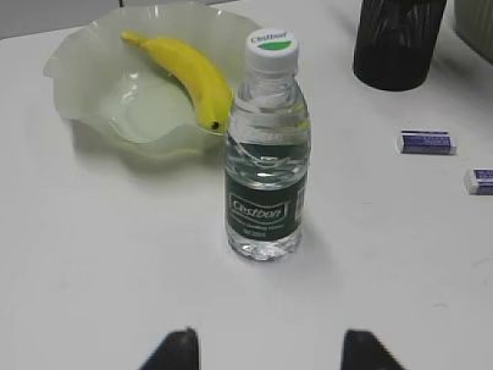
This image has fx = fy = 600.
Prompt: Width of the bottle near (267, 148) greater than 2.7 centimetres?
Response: Yep

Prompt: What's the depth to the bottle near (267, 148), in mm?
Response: Estimated at 374 millimetres.

